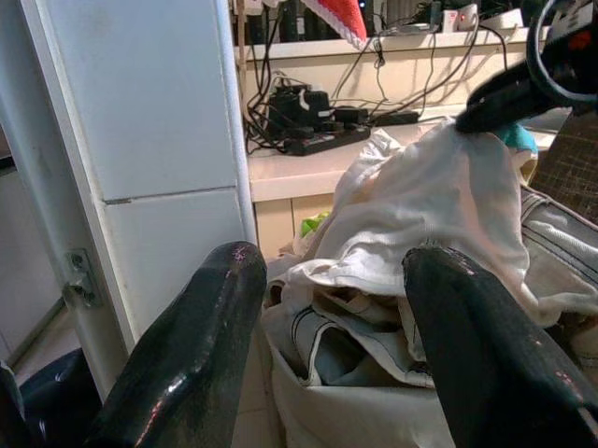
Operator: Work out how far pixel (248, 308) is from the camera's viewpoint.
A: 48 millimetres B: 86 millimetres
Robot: B
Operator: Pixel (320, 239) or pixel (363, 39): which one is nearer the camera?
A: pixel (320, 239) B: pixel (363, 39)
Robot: A
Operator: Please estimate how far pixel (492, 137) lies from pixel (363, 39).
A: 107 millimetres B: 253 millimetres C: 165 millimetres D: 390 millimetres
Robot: B
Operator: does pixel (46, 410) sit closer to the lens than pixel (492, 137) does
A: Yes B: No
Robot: B
